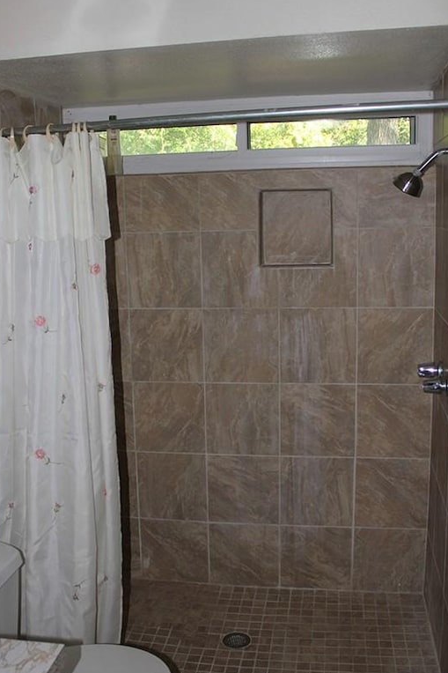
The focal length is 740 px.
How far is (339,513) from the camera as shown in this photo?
10.1ft

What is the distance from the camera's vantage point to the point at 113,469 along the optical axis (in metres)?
2.36

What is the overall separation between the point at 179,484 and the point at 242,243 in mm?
1063

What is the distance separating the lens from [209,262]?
2982 mm

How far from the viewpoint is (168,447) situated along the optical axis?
314 centimetres

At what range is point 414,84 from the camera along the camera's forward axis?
2698 mm

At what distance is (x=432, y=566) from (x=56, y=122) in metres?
2.30

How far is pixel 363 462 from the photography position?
9.88 ft

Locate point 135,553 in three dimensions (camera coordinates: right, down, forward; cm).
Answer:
(-39, 97, 325)

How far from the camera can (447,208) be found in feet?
8.30

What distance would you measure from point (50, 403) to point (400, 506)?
1546 millimetres

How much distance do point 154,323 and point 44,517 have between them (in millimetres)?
1015

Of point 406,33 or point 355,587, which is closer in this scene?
point 406,33

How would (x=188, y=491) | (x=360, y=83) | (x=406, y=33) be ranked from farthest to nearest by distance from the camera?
(x=188, y=491)
(x=360, y=83)
(x=406, y=33)

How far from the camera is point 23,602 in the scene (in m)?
2.35

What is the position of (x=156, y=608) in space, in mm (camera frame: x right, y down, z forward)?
(-282, 1129, 3023)

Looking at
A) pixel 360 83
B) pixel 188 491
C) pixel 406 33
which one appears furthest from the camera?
pixel 188 491

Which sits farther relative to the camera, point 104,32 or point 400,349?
point 400,349

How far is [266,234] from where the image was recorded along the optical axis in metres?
2.93

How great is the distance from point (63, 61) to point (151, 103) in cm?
78

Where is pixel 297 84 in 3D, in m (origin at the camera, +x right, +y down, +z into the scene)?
(0.26, -0.90, 2.67)

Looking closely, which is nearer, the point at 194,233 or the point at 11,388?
the point at 11,388

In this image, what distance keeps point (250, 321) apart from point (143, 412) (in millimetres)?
606
